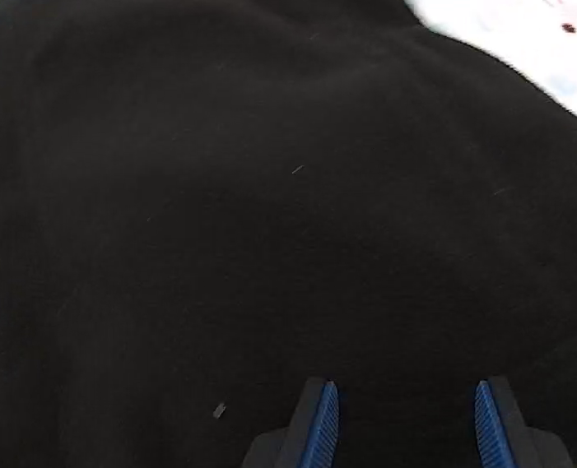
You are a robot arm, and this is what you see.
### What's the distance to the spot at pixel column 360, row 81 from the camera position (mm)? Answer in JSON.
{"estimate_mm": 193}

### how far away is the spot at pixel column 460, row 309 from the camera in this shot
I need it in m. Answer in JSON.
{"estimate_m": 0.156}

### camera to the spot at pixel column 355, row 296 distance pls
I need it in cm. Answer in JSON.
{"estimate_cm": 16.1}

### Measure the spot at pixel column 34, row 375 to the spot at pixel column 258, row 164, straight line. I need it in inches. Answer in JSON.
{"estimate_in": 4.4}

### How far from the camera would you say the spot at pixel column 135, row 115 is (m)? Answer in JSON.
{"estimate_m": 0.200}

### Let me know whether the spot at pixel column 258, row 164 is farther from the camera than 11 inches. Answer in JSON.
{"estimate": false}

